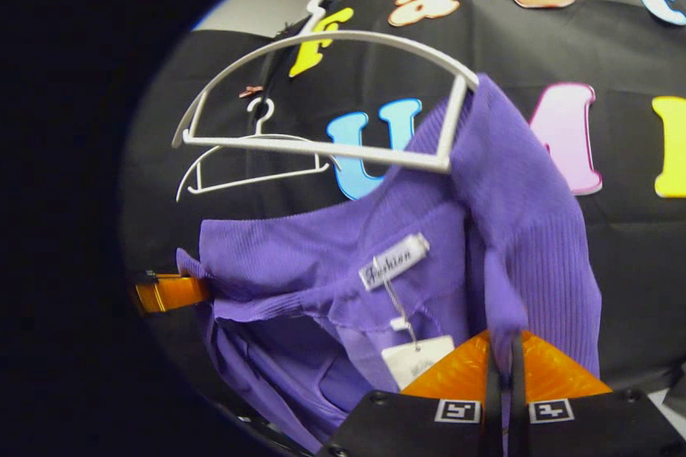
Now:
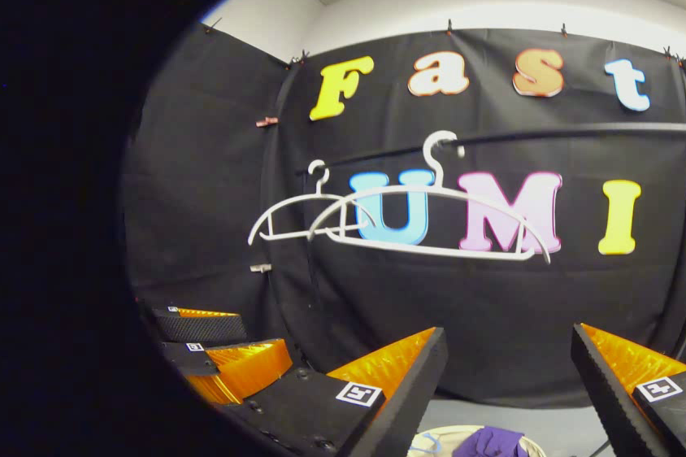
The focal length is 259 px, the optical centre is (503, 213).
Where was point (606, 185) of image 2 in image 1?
[656, 102]
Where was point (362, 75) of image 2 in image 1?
[342, 23]
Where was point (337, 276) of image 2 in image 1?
hidden
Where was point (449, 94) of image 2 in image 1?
[436, 17]
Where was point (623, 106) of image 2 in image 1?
[656, 17]
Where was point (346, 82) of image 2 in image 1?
[325, 34]
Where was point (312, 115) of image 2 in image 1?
[291, 73]
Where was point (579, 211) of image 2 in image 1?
[623, 135]
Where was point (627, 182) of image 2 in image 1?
[682, 100]
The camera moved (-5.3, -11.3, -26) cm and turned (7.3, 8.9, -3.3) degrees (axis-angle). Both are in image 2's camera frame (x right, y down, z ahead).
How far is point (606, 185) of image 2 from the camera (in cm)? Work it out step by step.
Match in image 1: (656, 102)
Lens distortion: too large to triangulate
Depth ≈ 87.5 cm
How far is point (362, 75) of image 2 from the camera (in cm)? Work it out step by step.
Match in image 1: (342, 23)
Lens distortion: too large to triangulate
Depth ≈ 81.8 cm
